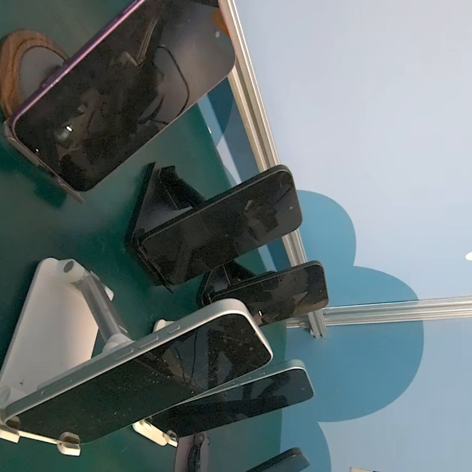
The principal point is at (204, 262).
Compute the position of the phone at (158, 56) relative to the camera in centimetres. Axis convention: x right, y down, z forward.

(-2.4, -12.6, 20.9)

